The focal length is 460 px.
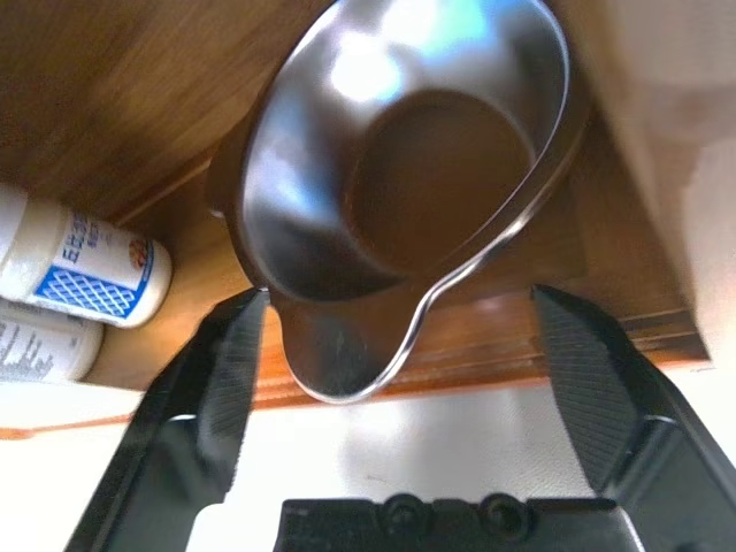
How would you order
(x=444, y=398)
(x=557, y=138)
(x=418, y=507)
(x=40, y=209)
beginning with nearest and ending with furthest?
1. (x=418, y=507)
2. (x=557, y=138)
3. (x=444, y=398)
4. (x=40, y=209)

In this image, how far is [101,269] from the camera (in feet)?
0.901

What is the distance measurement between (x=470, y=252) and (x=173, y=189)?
307 millimetres

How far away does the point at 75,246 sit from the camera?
26.4 centimetres

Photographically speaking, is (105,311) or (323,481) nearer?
(323,481)

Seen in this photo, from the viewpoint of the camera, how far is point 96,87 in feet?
0.863

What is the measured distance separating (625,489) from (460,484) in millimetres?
72

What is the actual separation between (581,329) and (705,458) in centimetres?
3.1

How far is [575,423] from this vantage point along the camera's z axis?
0.091m

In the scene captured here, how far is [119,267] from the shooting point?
28.2cm

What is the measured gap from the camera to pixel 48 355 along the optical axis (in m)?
0.297

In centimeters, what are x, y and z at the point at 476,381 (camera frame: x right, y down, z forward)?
(3.7, 3.4, 14.6)

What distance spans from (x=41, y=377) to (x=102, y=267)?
94mm

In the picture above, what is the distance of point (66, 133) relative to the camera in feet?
0.975

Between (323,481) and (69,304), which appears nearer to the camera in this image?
(323,481)

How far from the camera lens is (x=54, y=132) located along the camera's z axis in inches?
11.68

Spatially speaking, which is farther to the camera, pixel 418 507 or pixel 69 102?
pixel 69 102

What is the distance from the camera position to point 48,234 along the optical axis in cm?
25.1

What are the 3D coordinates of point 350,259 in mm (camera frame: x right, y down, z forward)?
(-4, -6, 166)

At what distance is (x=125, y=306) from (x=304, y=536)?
10.60 inches

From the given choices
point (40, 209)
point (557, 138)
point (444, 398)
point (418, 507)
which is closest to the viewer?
point (418, 507)

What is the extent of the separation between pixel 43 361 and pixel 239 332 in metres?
0.281

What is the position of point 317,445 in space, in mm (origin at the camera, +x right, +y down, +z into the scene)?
(-18, 67, 180)
